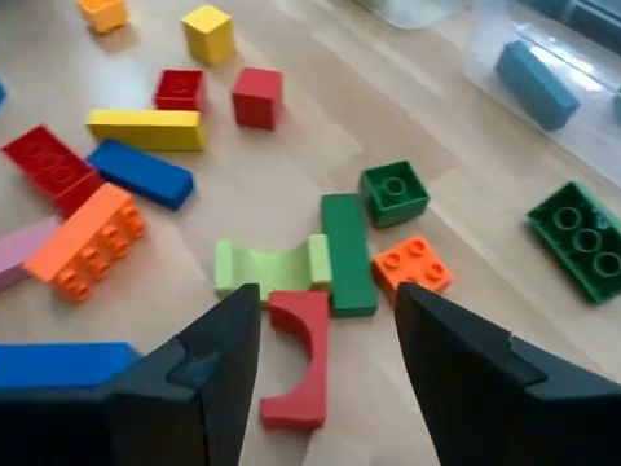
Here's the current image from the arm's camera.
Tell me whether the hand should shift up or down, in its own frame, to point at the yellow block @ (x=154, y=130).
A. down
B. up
B. up

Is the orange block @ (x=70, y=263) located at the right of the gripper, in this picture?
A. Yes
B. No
B. No

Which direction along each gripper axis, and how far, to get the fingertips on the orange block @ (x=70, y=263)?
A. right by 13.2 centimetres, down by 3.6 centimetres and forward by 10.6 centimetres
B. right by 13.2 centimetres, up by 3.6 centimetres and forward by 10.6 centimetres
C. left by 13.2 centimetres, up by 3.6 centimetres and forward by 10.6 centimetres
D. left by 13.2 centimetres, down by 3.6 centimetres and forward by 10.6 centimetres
D. left by 13.2 centimetres, down by 3.6 centimetres and forward by 10.6 centimetres

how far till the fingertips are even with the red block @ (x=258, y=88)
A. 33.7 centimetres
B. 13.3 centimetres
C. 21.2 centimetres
C. 21.2 centimetres

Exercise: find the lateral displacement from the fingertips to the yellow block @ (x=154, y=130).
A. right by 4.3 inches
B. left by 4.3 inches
B. left by 4.3 inches

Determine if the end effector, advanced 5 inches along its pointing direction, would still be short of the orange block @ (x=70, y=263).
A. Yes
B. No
B. No

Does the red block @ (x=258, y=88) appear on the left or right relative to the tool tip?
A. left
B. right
A. left

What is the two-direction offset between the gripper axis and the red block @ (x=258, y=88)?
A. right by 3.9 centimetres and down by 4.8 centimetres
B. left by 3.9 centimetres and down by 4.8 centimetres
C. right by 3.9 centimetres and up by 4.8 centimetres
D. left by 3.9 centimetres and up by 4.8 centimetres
D. left by 3.9 centimetres and up by 4.8 centimetres

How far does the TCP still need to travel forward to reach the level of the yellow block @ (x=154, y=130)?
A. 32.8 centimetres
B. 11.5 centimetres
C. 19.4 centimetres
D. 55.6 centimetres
C. 19.4 centimetres

